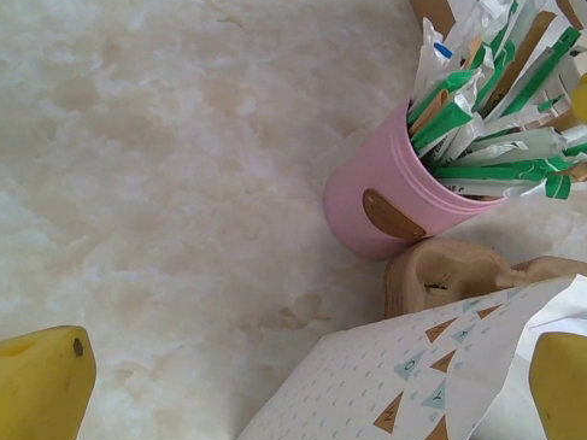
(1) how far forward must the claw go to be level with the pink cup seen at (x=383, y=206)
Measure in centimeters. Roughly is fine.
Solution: 25 cm
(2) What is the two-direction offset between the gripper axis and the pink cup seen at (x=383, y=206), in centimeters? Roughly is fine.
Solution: 5 cm to the right and 11 cm down
